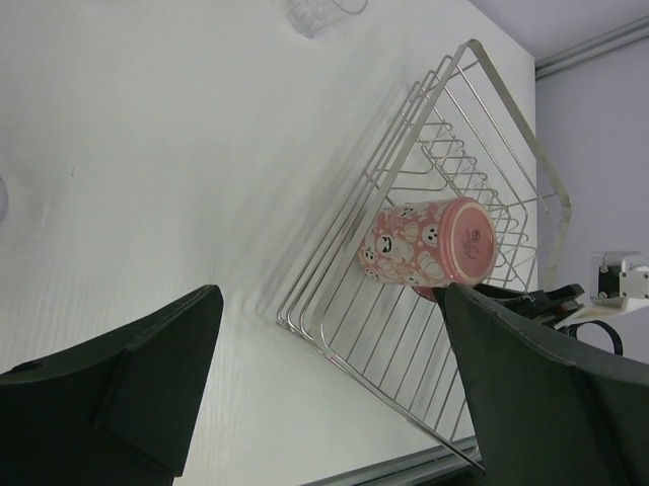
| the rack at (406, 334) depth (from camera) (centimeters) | 51.1 |
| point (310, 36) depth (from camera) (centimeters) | 44.4 |
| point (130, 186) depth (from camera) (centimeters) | 32.4 |
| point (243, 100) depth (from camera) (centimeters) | 39.2 |
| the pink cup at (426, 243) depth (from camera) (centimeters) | 35.2 |
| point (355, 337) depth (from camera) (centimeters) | 45.9 |
